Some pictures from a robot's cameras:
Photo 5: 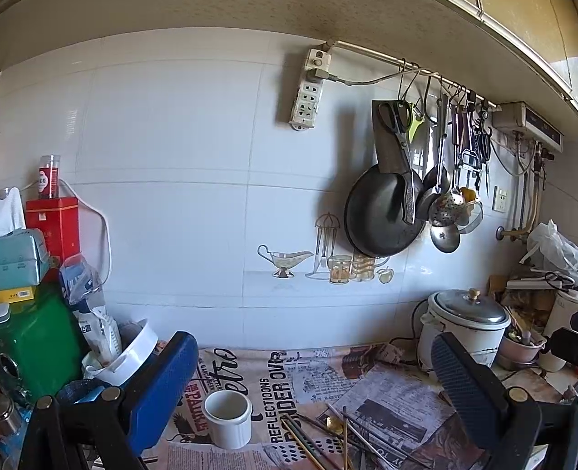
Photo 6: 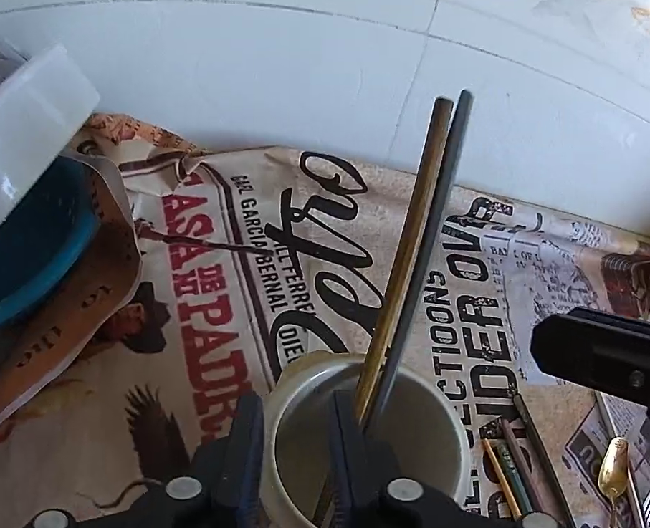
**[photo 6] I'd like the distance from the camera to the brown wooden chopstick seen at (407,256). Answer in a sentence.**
The depth at the brown wooden chopstick seen at (407,256) is 174 mm.

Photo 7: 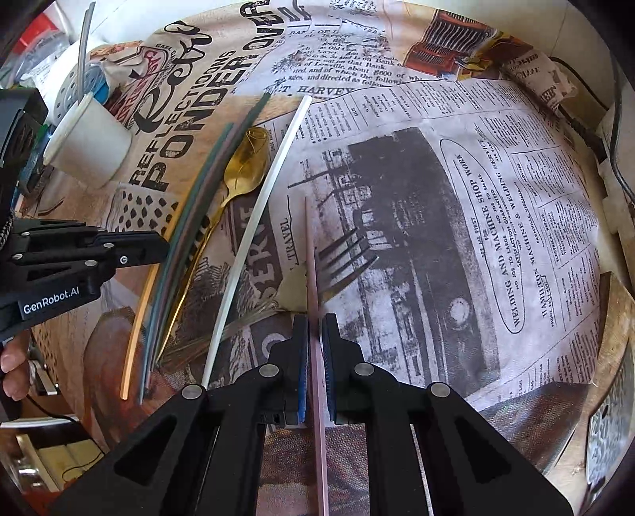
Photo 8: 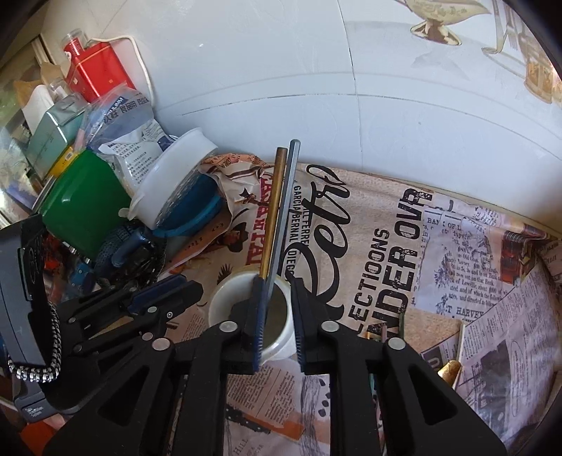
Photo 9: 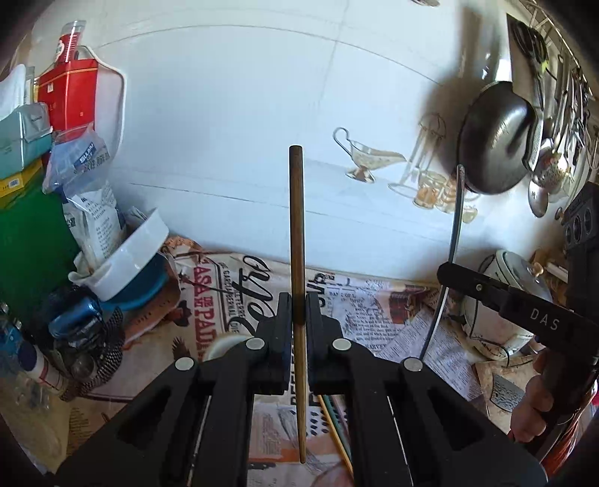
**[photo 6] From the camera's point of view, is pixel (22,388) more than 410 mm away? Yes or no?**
no

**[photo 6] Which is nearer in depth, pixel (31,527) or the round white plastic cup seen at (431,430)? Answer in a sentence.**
Out of pixel (31,527) and the round white plastic cup seen at (431,430), closest to the camera is pixel (31,527).

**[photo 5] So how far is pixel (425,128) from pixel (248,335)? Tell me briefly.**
The estimated distance from pixel (248,335) to pixel (425,128) is 722 mm.

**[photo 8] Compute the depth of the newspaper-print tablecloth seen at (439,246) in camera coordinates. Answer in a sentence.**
Seen from the camera, the newspaper-print tablecloth seen at (439,246) lies at a depth of 243 mm.

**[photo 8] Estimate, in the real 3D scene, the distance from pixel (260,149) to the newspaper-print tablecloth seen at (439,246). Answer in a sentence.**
From pixel (260,149) to the newspaper-print tablecloth seen at (439,246) it is 327 mm.

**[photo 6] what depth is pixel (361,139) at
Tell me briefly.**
Pixel (361,139) appears at a camera distance of 341 mm.

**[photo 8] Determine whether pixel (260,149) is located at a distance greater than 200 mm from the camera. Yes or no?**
yes

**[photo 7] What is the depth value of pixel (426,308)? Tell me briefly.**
Along the camera's viewing axis, pixel (426,308) is 117 mm out.

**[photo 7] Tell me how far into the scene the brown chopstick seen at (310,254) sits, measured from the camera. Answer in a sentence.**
As far as I can tell, the brown chopstick seen at (310,254) is 131 mm from the camera.

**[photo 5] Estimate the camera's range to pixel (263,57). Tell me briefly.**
Pixel (263,57) lies at roughly 551 mm from the camera.

